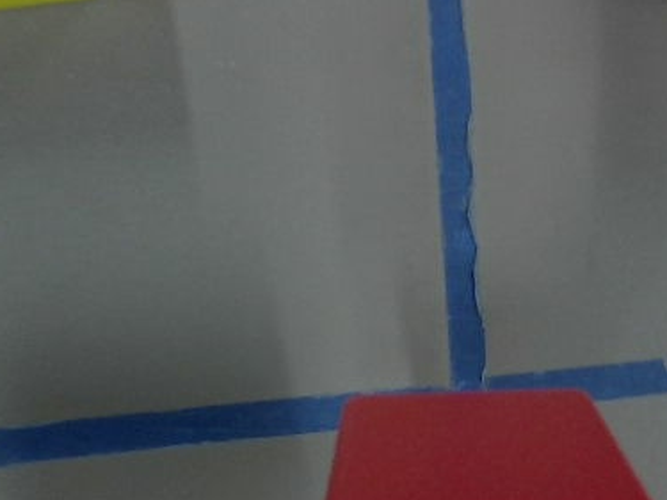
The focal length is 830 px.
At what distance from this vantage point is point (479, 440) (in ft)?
0.478

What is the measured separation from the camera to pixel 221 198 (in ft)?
0.732

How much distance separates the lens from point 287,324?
0.748 feet

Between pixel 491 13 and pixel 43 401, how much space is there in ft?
0.517

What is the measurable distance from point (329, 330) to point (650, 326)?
0.091m

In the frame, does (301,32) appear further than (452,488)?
Yes

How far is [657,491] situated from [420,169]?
0.386 ft

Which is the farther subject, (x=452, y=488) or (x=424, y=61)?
(x=424, y=61)

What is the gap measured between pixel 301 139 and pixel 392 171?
0.025m

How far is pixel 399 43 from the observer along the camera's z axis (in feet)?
0.717

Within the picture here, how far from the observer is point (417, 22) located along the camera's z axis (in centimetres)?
21.8

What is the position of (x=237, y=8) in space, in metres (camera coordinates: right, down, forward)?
(-0.024, -0.061, 0.217)

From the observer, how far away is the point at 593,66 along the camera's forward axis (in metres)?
0.219

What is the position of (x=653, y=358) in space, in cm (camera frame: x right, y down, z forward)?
(9.1, 3.1, 22.9)

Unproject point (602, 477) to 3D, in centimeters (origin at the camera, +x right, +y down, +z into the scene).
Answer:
(4.3, 3.7, 13.0)

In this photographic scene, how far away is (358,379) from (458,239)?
48 millimetres

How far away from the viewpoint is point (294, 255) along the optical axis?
0.225 metres

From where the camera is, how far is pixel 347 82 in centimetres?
22.0

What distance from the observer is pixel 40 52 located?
0.216 meters

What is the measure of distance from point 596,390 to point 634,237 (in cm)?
4.5
